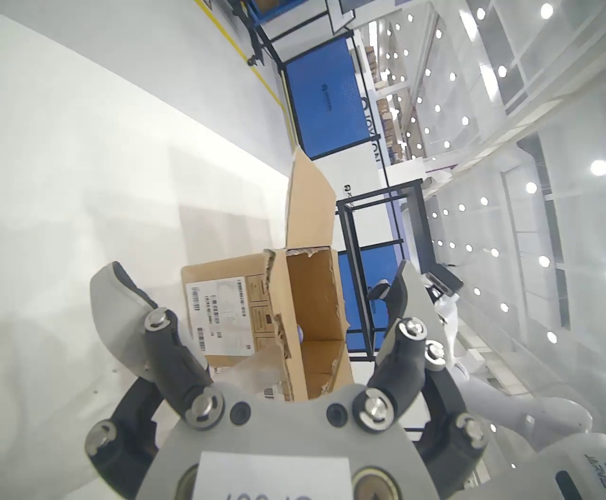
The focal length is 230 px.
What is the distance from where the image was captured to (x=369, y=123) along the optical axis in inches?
116.87

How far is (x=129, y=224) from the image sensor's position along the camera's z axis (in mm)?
260

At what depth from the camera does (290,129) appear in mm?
3243

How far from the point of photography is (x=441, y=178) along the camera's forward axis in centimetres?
456.9

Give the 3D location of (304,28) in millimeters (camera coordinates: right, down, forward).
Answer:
(185, -2888, 2734)

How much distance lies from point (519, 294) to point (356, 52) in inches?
206.12

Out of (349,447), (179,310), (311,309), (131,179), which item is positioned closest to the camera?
(349,447)

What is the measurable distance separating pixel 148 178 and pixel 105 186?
61mm

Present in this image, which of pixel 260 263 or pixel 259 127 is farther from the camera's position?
pixel 259 127

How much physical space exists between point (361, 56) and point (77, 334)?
4.17 metres

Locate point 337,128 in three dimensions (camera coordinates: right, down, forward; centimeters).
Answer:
(65.9, -174.6, 310.0)

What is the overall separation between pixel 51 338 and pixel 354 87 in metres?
3.79

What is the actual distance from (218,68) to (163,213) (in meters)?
2.04

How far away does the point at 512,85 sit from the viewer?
337.9 cm

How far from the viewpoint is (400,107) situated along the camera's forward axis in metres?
4.92

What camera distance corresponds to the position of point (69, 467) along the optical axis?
162mm

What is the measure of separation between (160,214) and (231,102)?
197.4cm

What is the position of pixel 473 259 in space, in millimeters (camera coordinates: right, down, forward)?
(4349, 121, 5205)

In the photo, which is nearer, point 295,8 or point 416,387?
point 416,387

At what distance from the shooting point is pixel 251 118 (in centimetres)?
213.4

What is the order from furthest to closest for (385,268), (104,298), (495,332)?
1. (495,332)
2. (385,268)
3. (104,298)

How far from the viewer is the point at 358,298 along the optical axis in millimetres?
1085
